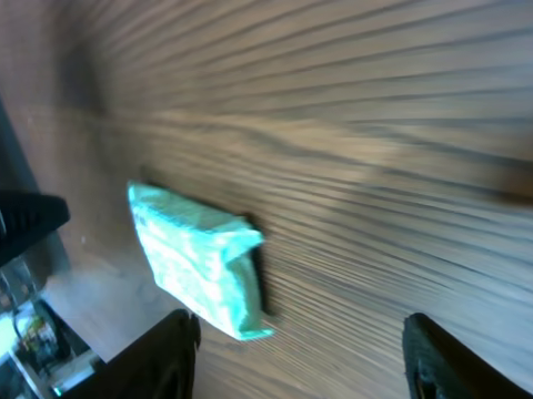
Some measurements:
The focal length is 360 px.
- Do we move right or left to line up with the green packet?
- Left.
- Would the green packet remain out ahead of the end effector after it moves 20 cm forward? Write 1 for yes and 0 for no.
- 0
